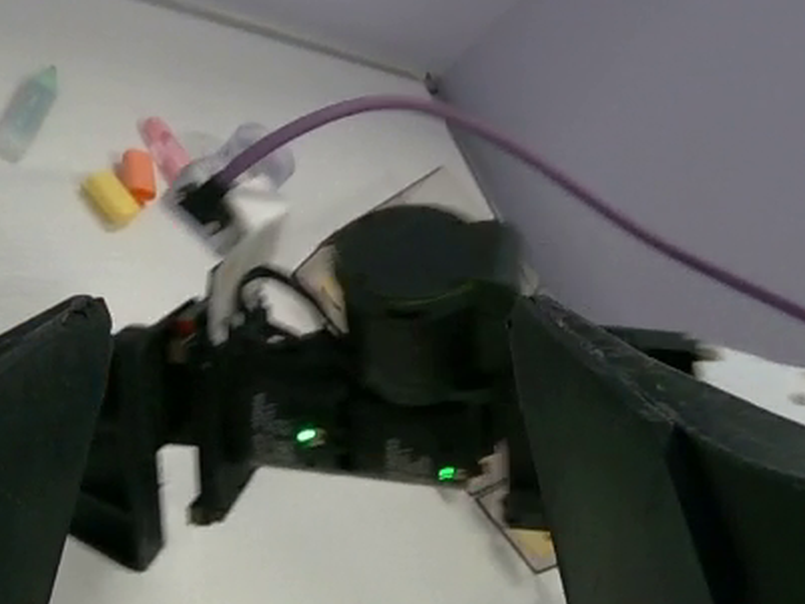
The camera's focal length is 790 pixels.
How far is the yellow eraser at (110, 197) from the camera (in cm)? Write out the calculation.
Real size ~ 4.3 cm
Edges: (90, 174), (129, 220)
Size in the image = sqrt((129 - 90)**2 + (220 - 174)**2) = 60 px
Depth = focal length * real size / size in the image = 790 * 4.3 / 60 = 56.6 cm
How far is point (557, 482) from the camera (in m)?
0.119
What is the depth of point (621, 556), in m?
0.093
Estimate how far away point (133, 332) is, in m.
0.300
